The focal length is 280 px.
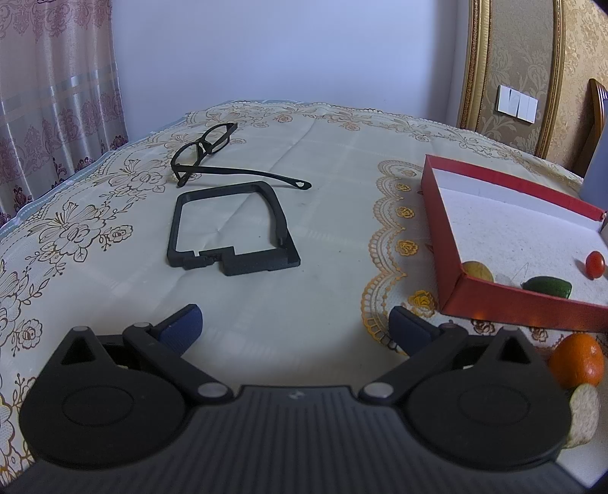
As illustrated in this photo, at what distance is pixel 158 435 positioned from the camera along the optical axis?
41 millimetres

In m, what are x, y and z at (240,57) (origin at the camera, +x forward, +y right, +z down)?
(0.767, -0.181, -0.589)

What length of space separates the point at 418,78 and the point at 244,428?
38.09 inches

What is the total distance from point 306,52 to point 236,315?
85.8 centimetres

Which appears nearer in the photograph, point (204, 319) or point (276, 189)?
point (204, 319)

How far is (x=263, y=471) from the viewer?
0.121 ft

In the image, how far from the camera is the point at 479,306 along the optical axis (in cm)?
13.9

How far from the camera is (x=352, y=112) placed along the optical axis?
1.811ft

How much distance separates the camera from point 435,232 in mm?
200

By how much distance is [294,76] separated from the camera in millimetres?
791

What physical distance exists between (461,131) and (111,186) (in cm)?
65.7

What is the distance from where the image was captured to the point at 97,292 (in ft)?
0.52

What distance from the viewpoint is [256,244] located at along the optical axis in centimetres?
20.5

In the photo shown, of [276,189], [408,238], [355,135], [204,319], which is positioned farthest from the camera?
[355,135]

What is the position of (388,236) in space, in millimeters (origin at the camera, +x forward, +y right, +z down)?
(216, 72, -3)

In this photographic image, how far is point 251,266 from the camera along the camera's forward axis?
0.594 feet

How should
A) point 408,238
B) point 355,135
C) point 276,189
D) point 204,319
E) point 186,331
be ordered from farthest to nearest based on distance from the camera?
point 355,135
point 276,189
point 408,238
point 204,319
point 186,331

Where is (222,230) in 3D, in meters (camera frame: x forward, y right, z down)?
(0.219, -0.059, -0.008)

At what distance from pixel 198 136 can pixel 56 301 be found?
1.140 ft

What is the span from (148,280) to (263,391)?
0.478ft

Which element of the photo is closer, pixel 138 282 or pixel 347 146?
pixel 138 282

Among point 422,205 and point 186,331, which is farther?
point 422,205

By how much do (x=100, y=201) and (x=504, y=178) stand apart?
45.6 cm
